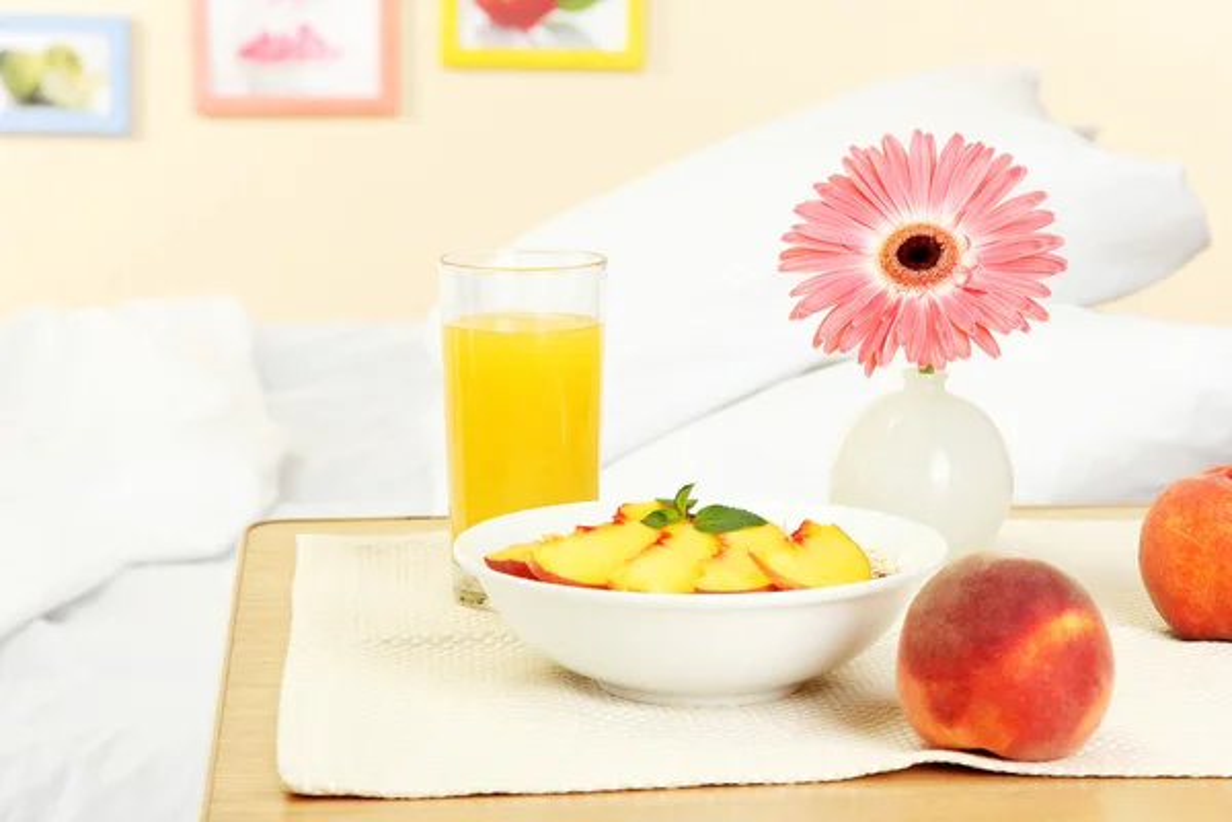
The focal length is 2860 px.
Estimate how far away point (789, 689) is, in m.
1.073
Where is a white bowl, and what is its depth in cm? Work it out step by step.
Location: (705, 621)
Endpoints: (499, 613), (910, 601)
Size in pixels = √((910 - 499)² + (613 - 601)²) = 411 px
Actual size ≈ 14.9 cm
Distance = focal length × actual size / size in pixels = 2860 × 14.9 / 411 = 103.7 cm
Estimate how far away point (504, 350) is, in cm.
120.1
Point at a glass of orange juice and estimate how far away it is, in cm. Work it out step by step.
Location: (518, 383)
Endpoints: (481, 605), (530, 251)
Size in pixels = √((530 - 481)² + (605 - 251)²) = 357 px
Actual size ≈ 15.1 cm
Distance = focal length × actual size / size in pixels = 2860 × 15.1 / 357 = 121.0 cm
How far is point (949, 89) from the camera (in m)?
1.976
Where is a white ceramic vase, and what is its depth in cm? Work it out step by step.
Location: (927, 463)
Endpoints: (853, 422), (1009, 510)
Size in pixels = √((1009 - 853)² + (510 - 422)²) = 179 px
Actual size ≈ 7.8 cm
Distance = focal length × actual size / size in pixels = 2860 × 7.8 / 179 = 124.6 cm
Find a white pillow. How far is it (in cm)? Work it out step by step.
Location: (750, 202)
Endpoints: (522, 245), (1181, 171)
Size in pixels = √((1181 - 522)² + (245 - 171)²) = 663 px
Actual size ≈ 41.7 cm
Distance = focal length × actual size / size in pixels = 2860 × 41.7 / 663 = 179.9 cm
